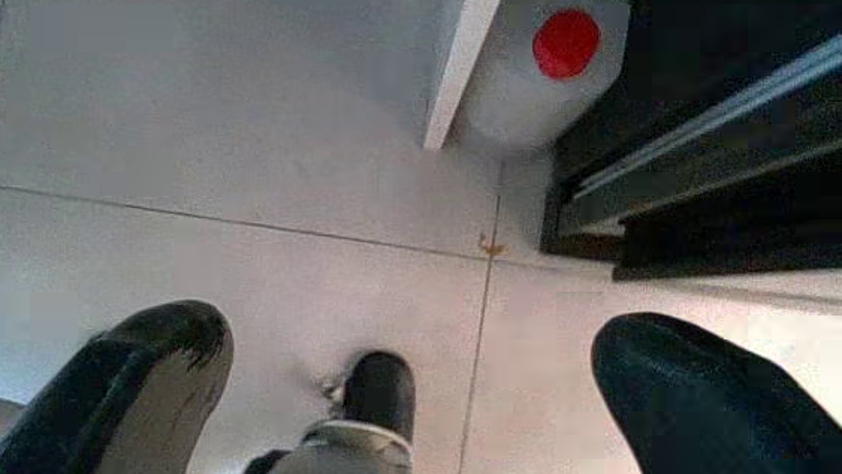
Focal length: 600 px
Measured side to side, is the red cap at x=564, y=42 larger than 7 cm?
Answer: no
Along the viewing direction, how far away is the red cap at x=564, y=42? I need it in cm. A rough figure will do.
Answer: 42 cm or so.
